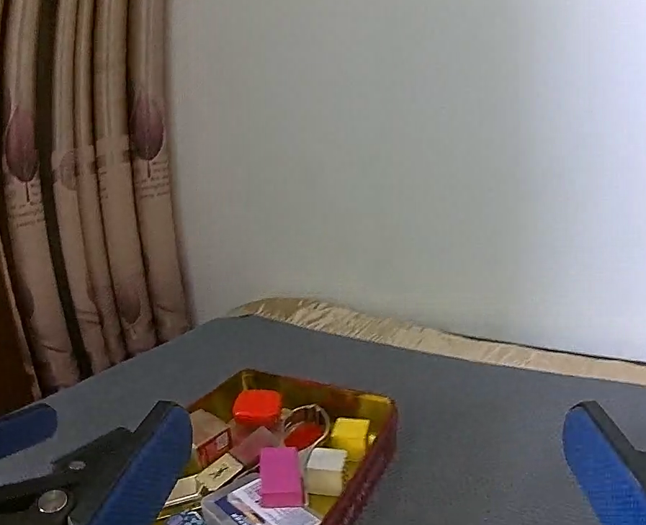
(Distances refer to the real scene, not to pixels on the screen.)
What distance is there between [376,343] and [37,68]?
2.737 feet

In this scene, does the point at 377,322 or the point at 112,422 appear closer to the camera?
the point at 112,422

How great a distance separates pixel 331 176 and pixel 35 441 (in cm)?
61.9

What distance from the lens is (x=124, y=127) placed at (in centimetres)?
86.8

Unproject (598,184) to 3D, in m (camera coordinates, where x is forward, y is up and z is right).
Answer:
(0.499, 0.107, 0.359)

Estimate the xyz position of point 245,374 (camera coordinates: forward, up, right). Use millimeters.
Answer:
(480, -123, -87)

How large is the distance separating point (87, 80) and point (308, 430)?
817 mm

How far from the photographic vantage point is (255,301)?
0.910m

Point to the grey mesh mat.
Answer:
(523,508)

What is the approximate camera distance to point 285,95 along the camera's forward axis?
2.454ft

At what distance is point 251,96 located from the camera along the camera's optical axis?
791 mm

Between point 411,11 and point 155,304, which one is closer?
point 411,11

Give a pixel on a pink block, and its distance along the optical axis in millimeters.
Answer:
(281, 477), 313 millimeters

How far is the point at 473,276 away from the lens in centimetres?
63.4

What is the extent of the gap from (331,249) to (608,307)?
0.459 meters

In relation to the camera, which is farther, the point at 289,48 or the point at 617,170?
the point at 289,48

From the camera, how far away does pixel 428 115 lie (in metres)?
0.613

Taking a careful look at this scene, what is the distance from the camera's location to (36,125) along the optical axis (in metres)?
0.718

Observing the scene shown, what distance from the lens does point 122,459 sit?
0.082m

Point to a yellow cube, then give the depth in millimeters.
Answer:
[349, 437], 385 millimeters
